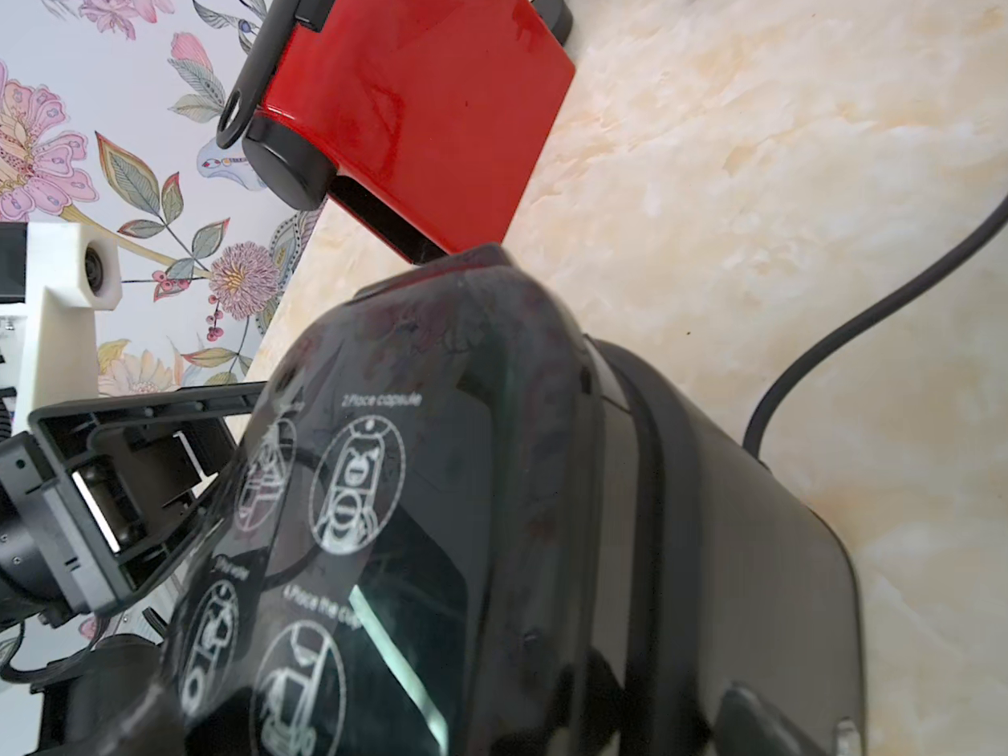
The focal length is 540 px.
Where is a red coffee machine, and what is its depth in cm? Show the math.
Location: (394, 101)
Endpoints: (263, 21), (541, 149)
Apparent size = √((541 − 263)² + (149 − 21)²) = 306 px
Real size ≈ 21.5 cm
Distance = focal length × real size ÷ apparent size = 540 × 21.5 ÷ 306 = 37.9 cm
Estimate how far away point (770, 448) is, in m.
0.27
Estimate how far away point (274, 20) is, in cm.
33.2
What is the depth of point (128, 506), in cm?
18.1
